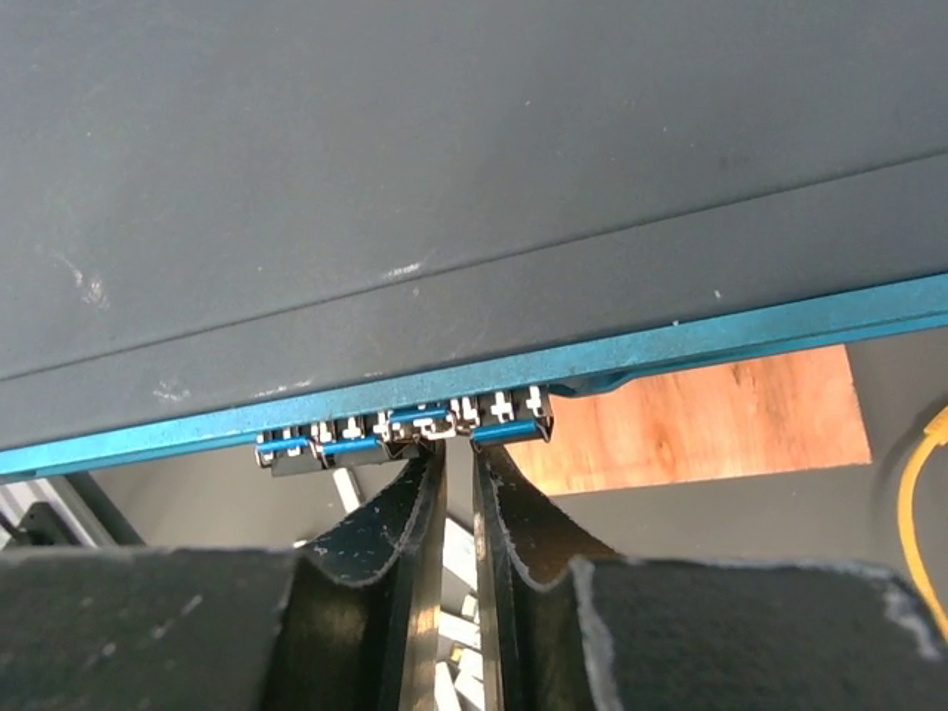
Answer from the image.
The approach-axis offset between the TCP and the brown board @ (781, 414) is 11 cm.
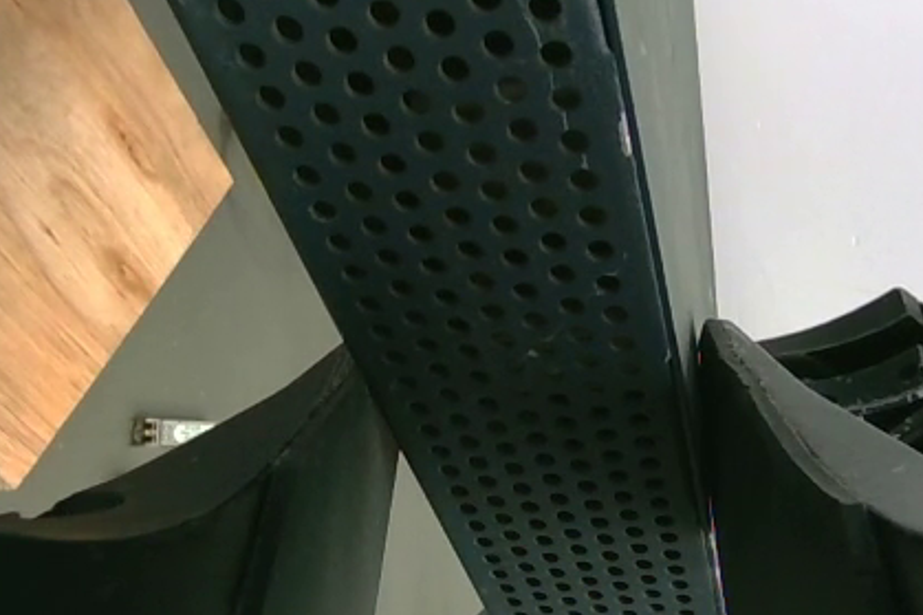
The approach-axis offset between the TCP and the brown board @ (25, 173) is 18 cm.
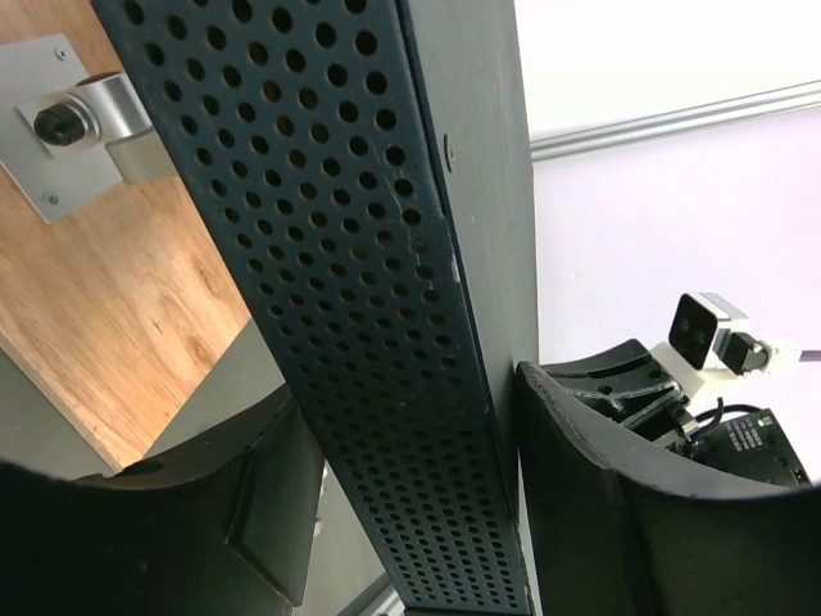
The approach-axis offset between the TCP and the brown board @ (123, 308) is 16 cm.
